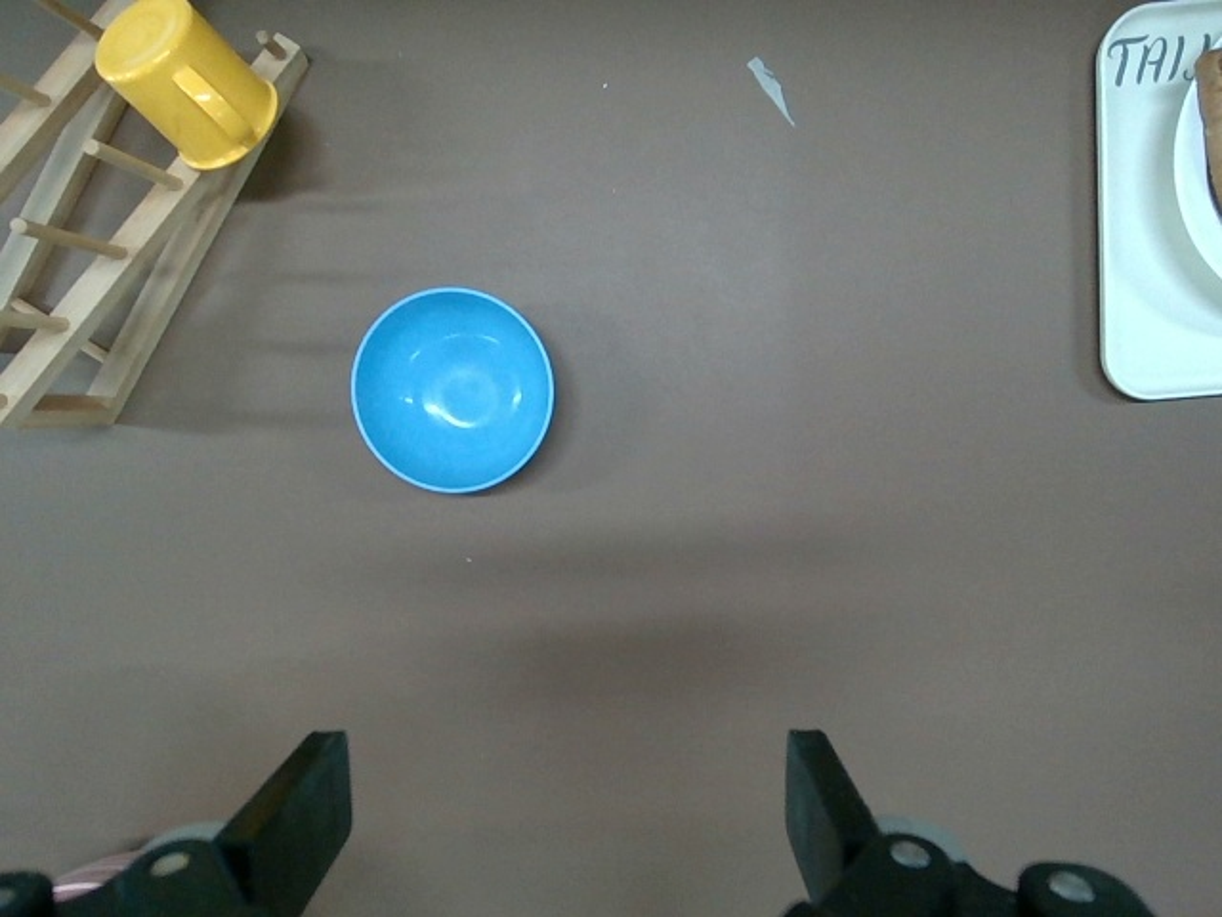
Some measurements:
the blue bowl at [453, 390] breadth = 14 centimeters
